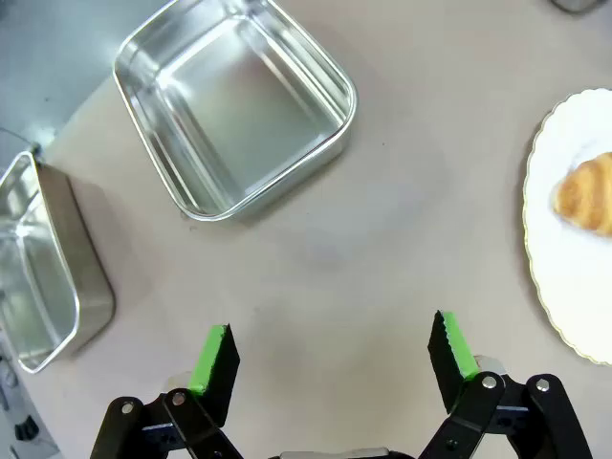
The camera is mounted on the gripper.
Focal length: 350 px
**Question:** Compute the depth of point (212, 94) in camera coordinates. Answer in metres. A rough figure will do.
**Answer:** 0.26 m

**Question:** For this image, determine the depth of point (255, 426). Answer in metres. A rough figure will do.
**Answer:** 0.24 m

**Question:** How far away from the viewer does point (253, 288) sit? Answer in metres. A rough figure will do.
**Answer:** 0.25 m

